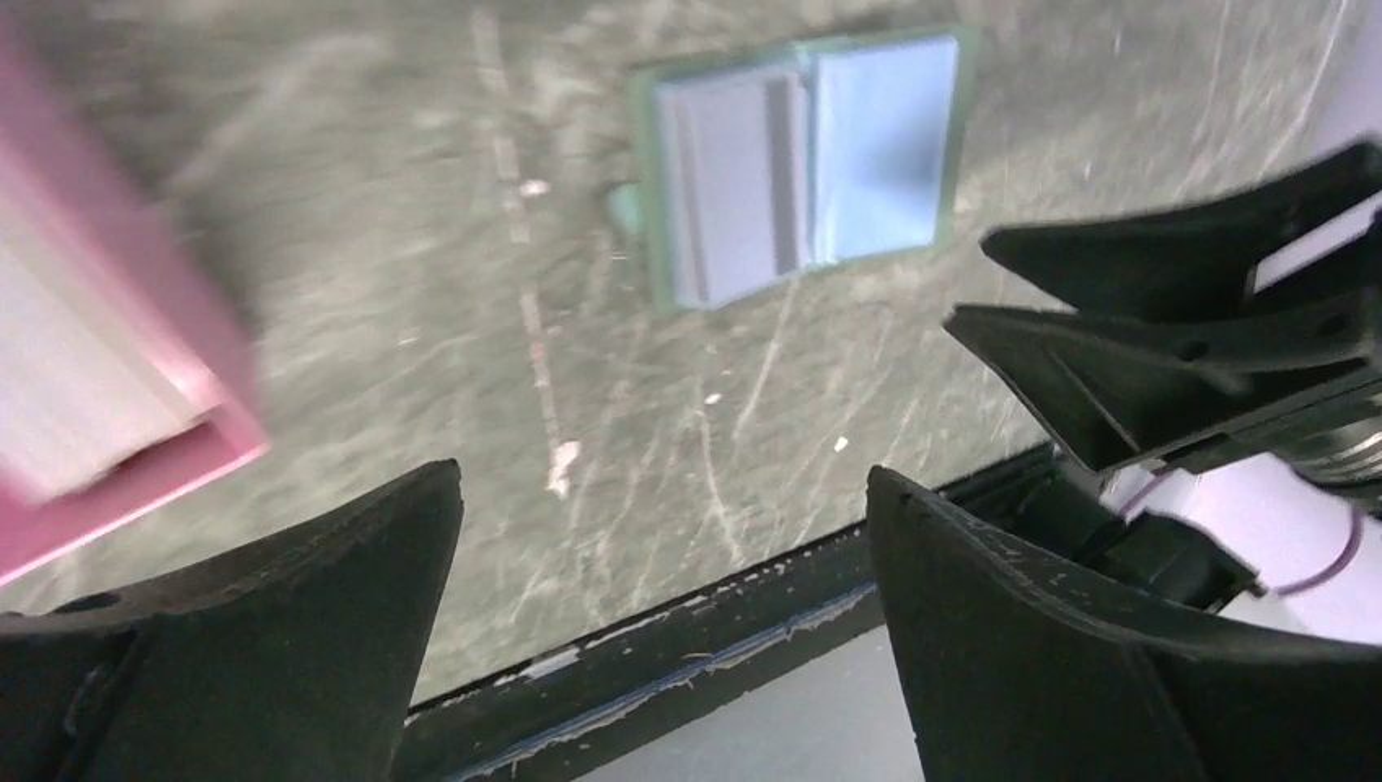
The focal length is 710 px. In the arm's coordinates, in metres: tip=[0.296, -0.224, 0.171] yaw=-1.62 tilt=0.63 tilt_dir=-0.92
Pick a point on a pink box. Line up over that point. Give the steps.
Pink box: at (64, 183)
Going straight down, the gripper lands at: (475, 265)
Gap right in the picture ≈ -0.104 m
Gap up in the picture ≈ 0.050 m
Picture right, in the arm's axes = (cos(yaw), sin(yaw)) = (cos(-1.62), sin(-1.62)) = (-0.049, -0.999)
Picture up, in the arm's axes = (-sin(yaw), cos(yaw)) = (0.999, -0.049)
Move = gap right × picture right + gap up × picture up = -0.104 × (-0.049, -0.999) + 0.050 × (0.999, -0.049) = (0.055, 0.101) m
Target = tip + move = (0.296, -0.224) + (0.055, 0.101) = (0.351, -0.123) m
Distance to move = √(0.055² + 0.101²) = 0.115 m
Lined up before the move (within 0.02 m)? 0.115 ≥ 0.02, so no
